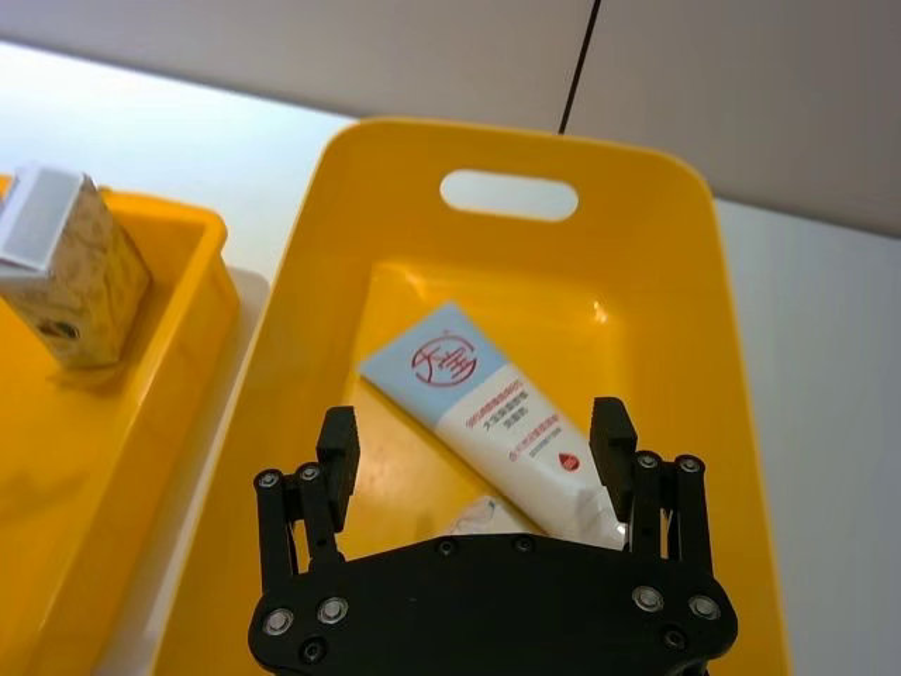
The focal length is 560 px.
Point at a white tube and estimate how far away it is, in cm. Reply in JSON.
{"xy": [442, 372], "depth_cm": 33.0}
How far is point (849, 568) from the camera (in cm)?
32.6
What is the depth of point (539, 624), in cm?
10.3
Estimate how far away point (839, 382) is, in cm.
38.0
